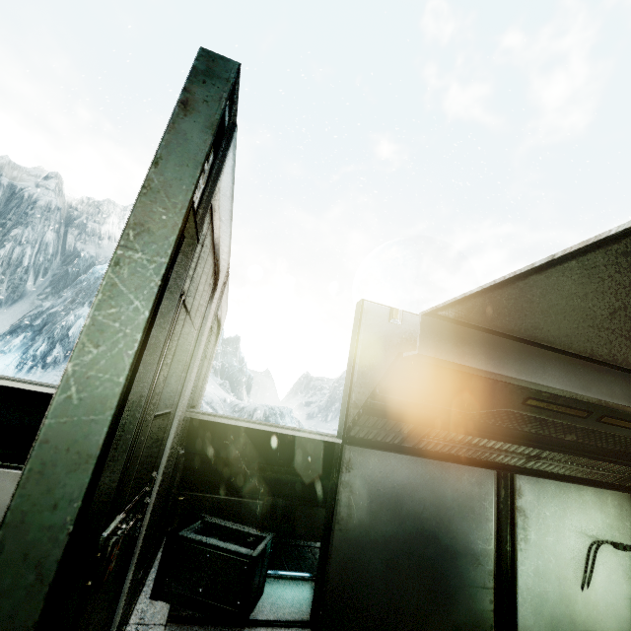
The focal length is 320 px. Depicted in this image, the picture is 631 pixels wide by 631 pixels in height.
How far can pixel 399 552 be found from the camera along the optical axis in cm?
262

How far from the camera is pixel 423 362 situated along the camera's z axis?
2121 millimetres

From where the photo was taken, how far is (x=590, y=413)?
251 cm

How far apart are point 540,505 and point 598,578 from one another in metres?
0.89

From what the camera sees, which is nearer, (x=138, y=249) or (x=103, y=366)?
(x=103, y=366)

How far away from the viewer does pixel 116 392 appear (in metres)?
0.80

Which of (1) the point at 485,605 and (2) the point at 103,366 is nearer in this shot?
(2) the point at 103,366

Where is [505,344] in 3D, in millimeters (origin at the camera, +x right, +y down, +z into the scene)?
(1282, 196, 2131)

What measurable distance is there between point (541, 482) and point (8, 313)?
1467 inches

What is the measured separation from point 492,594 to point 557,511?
1.06 m

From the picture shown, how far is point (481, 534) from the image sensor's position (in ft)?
9.36

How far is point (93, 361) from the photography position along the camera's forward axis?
80cm

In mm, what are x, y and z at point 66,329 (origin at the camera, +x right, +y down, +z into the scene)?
(-20084, 1153, 25453)

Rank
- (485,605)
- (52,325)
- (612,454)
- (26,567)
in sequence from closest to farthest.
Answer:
(26,567)
(485,605)
(612,454)
(52,325)

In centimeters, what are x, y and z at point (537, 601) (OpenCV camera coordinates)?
(200, 258, 284)

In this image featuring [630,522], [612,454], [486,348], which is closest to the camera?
[486,348]

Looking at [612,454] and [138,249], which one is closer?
[138,249]

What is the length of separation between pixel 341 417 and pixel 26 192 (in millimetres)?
44378

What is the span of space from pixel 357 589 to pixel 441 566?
774 mm

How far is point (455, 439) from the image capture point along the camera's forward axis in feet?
8.86

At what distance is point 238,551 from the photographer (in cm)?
243

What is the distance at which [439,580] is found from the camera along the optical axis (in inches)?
104

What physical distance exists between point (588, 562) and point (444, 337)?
3.00 metres
